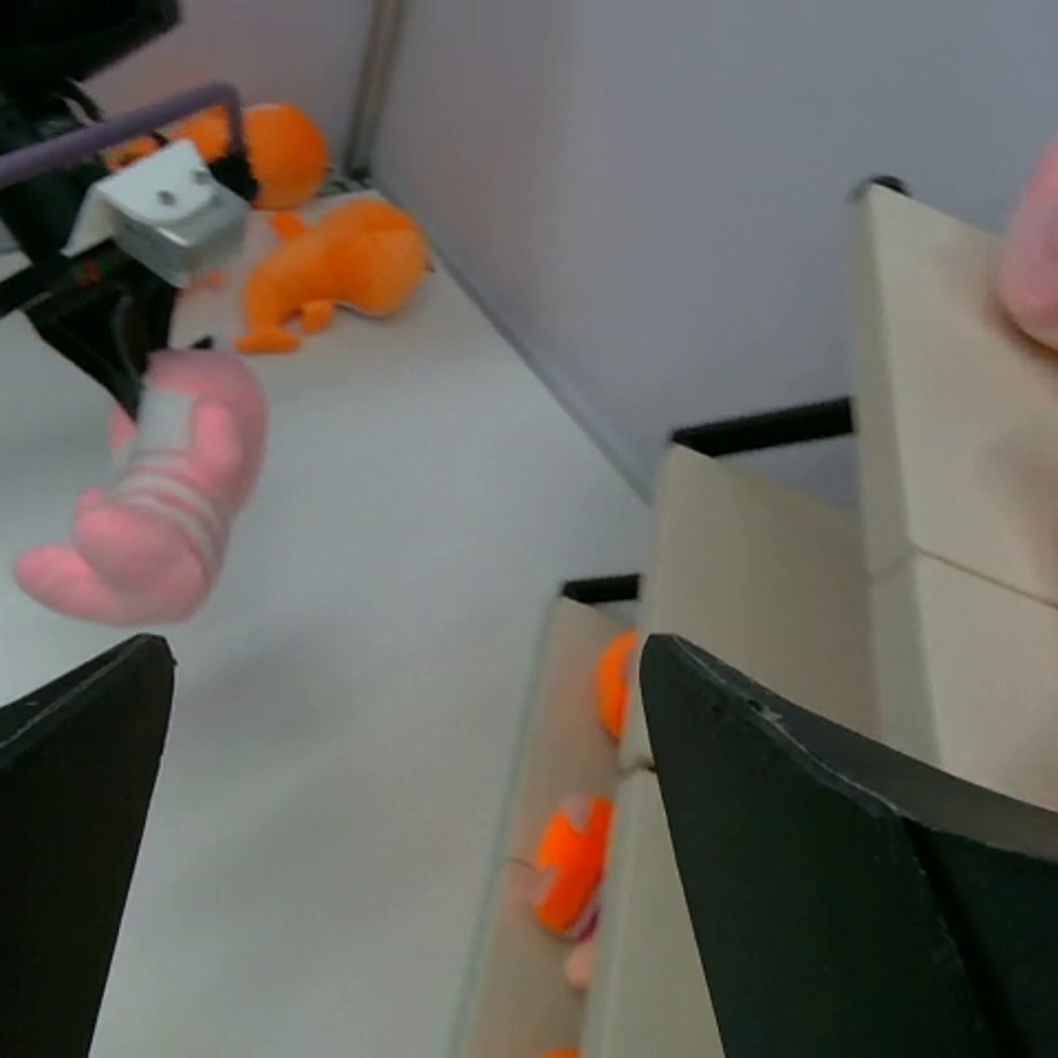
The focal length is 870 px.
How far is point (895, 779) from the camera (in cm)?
8.6
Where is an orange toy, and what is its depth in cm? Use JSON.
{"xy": [362, 258], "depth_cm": 83.0}
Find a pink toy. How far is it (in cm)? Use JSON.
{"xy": [142, 560], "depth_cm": 39.1}
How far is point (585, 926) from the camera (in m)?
0.539
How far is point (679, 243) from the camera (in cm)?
75.6
